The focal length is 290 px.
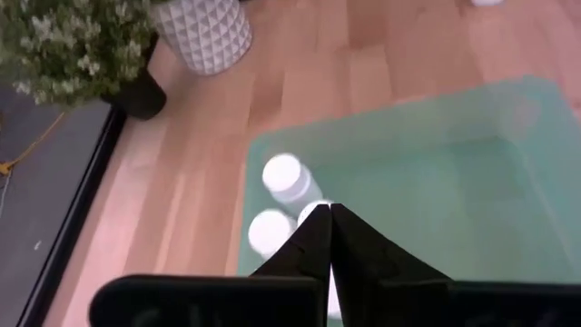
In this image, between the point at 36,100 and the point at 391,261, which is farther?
the point at 36,100

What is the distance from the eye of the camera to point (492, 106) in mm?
251

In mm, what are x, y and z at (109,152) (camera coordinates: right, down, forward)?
(-296, -24, 470)

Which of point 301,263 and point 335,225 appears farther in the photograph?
point 335,225

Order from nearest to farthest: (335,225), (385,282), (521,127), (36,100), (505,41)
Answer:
(385,282)
(335,225)
(521,127)
(505,41)
(36,100)

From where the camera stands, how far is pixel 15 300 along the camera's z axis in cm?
37.6

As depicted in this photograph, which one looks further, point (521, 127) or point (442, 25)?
point (442, 25)

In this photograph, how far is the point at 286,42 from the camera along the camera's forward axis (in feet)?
1.530

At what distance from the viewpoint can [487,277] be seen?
230mm

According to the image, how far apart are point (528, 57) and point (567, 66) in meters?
0.035

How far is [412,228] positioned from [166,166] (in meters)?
0.329

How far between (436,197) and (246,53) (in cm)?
37.1

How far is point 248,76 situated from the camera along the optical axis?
454 millimetres

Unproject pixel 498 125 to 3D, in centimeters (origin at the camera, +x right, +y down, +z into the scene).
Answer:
(19.0, -3.8, 26.9)

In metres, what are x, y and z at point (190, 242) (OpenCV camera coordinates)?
(-0.119, 0.087, 0.338)

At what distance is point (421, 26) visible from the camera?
389mm

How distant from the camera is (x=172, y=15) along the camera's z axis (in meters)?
0.394

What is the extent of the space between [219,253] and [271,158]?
0.122 meters

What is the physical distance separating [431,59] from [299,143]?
0.204 meters

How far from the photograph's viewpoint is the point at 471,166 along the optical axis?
10.90 inches

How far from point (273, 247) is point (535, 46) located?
0.354 metres

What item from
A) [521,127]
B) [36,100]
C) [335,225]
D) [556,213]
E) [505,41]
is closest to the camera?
[335,225]

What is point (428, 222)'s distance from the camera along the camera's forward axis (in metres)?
0.264
